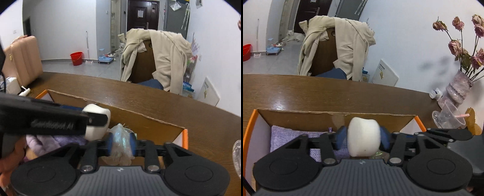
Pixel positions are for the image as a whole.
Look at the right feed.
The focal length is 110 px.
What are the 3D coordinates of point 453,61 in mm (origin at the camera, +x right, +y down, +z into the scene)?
(581, -248, 519)

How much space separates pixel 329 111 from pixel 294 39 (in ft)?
11.750

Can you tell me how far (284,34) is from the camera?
2383mm

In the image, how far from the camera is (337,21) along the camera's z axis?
63.8cm

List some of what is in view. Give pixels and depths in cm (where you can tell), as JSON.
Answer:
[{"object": "purple cloth", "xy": [293, 135], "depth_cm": 14.4}, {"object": "brown wooden table", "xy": [333, 93], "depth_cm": 31.3}, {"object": "beige coat", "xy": [339, 45], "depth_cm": 73.0}, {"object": "open cardboard box", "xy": [303, 116], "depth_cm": 15.8}, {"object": "clear plastic cup", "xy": [449, 117]}, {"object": "white foam sponge", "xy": [364, 136], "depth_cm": 12.7}]

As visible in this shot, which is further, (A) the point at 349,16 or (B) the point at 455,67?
(A) the point at 349,16

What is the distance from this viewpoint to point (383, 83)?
4.034ft

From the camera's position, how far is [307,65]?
71.1cm

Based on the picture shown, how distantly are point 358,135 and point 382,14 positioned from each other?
5.789 ft

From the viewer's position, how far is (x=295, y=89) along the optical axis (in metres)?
0.270

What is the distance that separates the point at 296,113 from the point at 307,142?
9.0cm

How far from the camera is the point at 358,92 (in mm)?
358

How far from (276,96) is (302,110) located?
9.0 cm

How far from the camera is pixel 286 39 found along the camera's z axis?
2.385m

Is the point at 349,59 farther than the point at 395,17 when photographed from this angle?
No

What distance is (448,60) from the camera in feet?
1.806

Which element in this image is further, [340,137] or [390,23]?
[390,23]

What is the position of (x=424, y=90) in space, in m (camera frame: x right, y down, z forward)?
(0.460, -0.075, 0.754)
